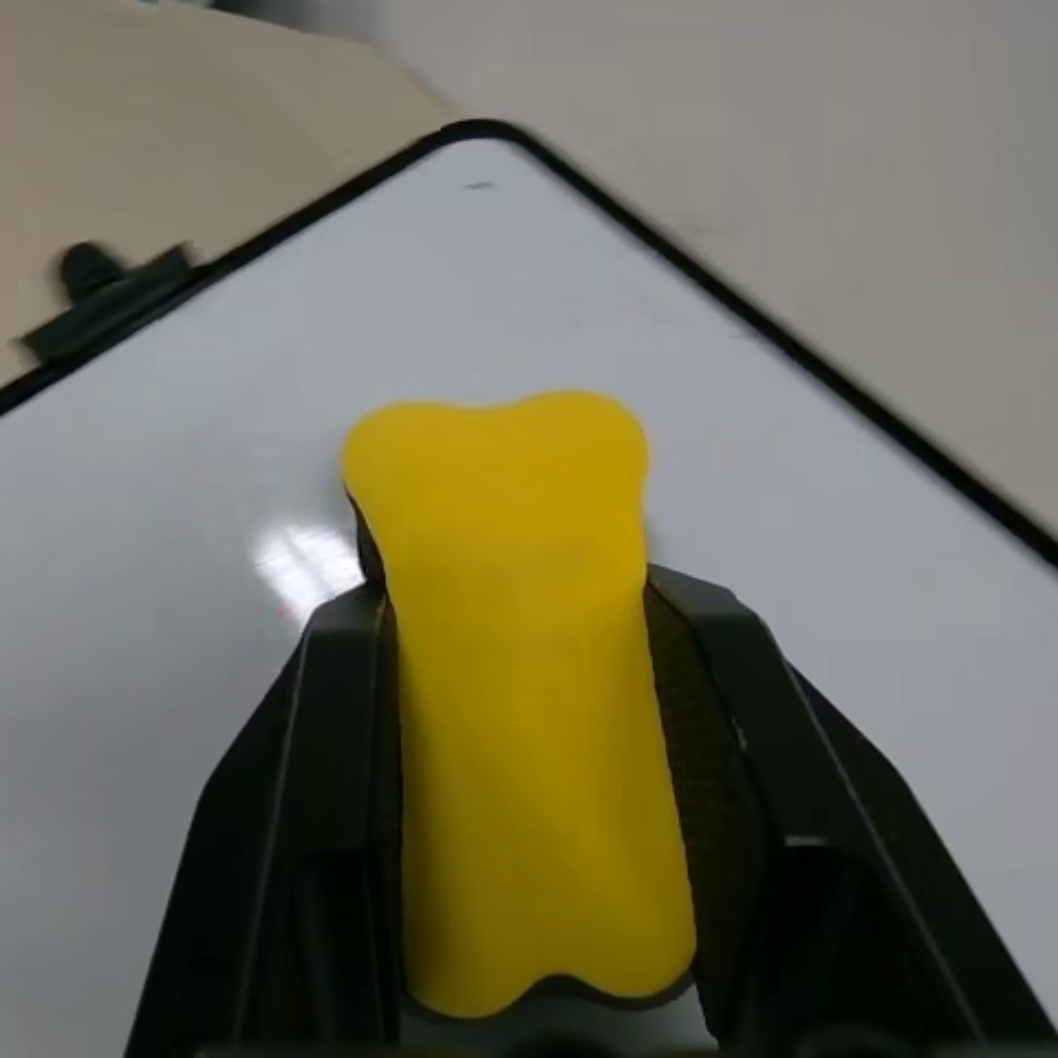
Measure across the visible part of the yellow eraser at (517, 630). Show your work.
Actual size: about 6.4 cm
Opposite edges: (489, 406), (561, 972)
Apparent size = sqrt((561 - 489)^2 + (972 - 406)^2) = 571 px
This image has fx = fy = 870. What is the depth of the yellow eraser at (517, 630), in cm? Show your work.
Depth = focal length * actual size / apparent size = 870 * 6.4 / 571 = 9.8 cm
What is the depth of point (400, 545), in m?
0.099
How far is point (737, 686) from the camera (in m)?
0.073
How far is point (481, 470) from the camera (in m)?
0.104
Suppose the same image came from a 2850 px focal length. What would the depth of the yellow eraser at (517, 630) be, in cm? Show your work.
Depth = focal length * actual size / apparent size = 2850 * 6.4 / 571 = 31.9 cm
